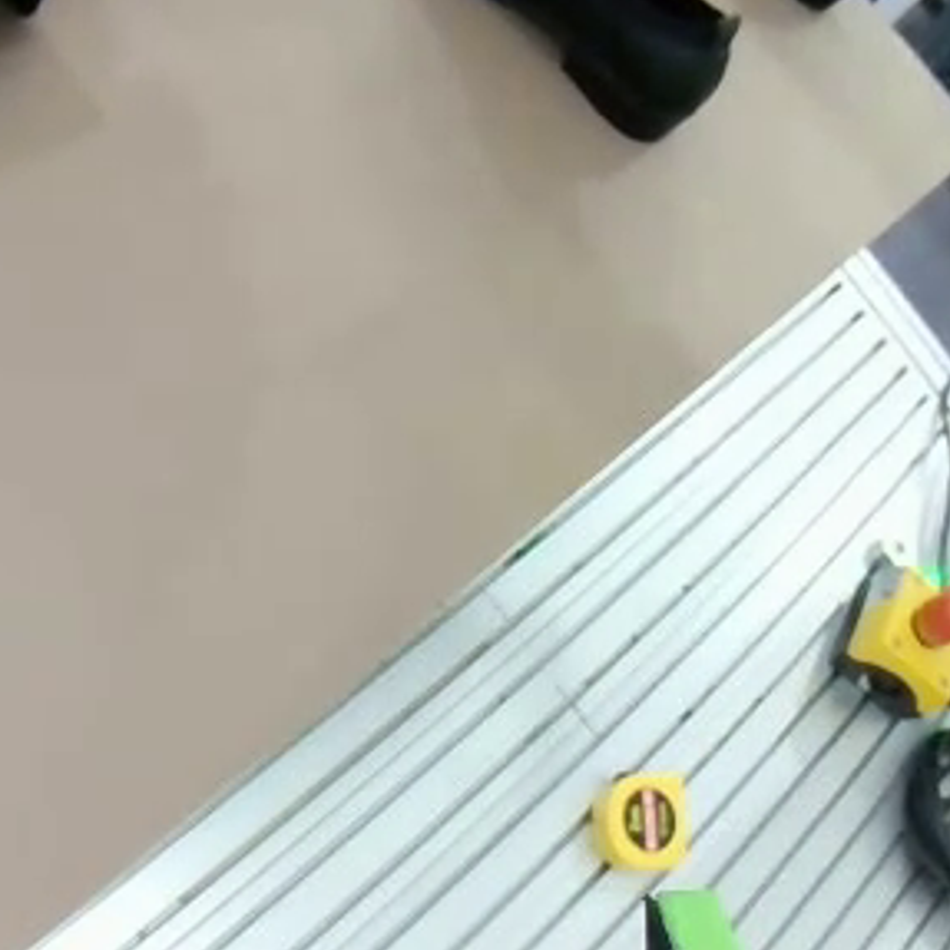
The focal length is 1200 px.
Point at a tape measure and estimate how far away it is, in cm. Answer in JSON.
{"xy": [637, 822], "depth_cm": 70.4}
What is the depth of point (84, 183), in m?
0.565
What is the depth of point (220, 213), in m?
0.584
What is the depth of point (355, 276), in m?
0.599
